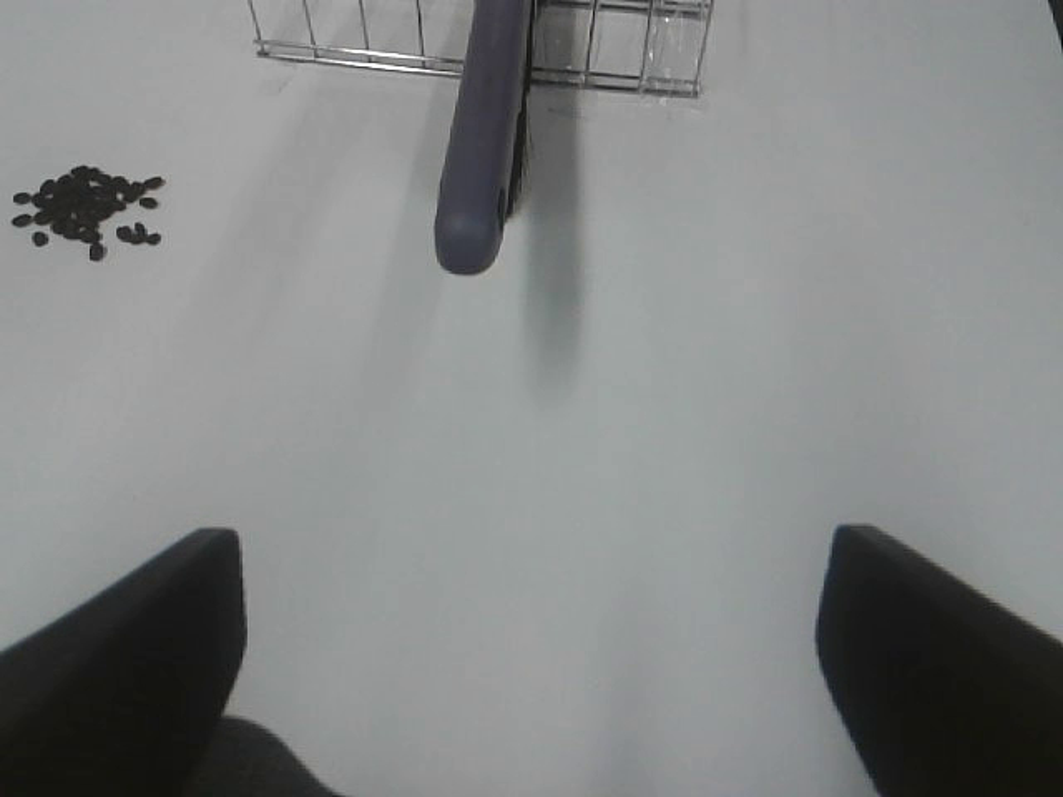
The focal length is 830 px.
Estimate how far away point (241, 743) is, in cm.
36.1
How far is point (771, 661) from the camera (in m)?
0.382
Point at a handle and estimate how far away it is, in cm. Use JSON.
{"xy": [474, 186], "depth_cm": 33.8}
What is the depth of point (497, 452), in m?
0.427
